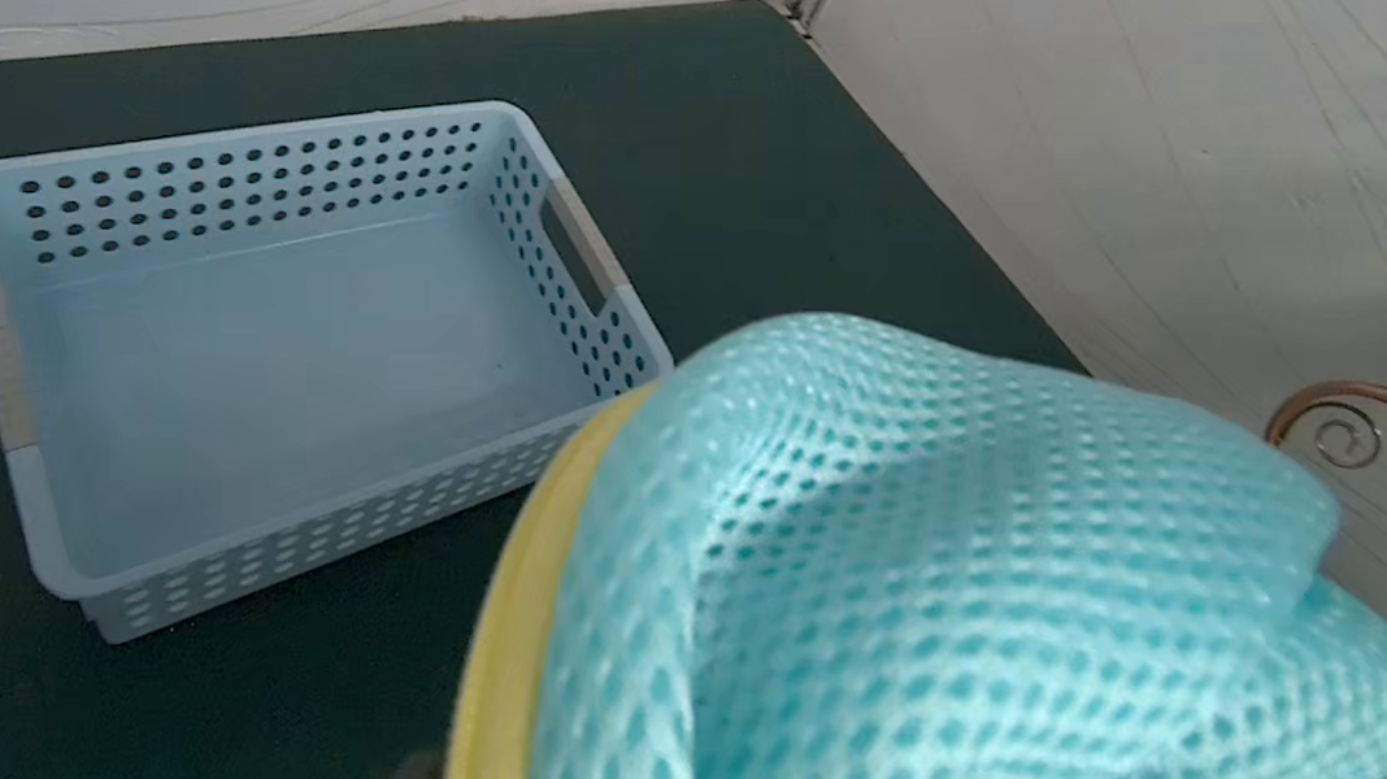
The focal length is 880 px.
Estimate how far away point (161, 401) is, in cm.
42.9
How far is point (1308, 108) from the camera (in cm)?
58.5
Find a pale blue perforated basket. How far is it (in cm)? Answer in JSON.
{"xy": [272, 321], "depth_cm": 48.0}
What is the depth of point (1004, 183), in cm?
73.6
